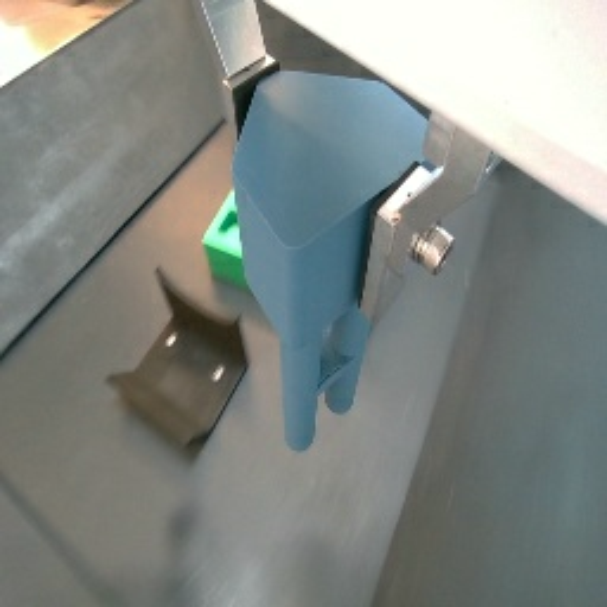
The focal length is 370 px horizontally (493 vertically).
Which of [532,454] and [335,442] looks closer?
[532,454]

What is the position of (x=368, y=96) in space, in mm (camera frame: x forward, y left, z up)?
(133, -26, 56)

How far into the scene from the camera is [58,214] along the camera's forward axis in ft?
1.75

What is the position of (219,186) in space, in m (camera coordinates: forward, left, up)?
(0.622, 0.130, 0.148)

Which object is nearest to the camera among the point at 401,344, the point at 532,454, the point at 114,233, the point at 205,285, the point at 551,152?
the point at 551,152

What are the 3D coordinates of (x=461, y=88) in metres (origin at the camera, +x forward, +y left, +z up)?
(0.069, -0.031, 0.030)

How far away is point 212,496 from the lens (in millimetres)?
382

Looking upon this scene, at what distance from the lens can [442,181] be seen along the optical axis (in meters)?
0.10

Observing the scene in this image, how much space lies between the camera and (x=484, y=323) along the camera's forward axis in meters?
0.42

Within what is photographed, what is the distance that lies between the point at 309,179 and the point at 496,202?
1.790 feet

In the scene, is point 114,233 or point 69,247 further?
point 114,233

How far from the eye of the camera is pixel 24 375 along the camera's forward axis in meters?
0.46

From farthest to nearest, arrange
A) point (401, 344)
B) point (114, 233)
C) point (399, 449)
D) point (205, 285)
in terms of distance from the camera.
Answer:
point (114, 233)
point (205, 285)
point (401, 344)
point (399, 449)

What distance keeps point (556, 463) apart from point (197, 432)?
1.060 ft

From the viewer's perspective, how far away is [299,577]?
34.3cm

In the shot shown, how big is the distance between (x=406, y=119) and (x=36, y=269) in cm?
55.1

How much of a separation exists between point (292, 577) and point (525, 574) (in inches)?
7.58

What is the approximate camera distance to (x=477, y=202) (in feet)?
1.86

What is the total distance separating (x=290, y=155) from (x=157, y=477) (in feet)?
1.17

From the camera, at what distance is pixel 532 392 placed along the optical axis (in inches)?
12.70

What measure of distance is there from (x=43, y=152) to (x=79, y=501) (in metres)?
0.38

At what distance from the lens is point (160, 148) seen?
63.0 centimetres

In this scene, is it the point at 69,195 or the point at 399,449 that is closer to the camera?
the point at 399,449
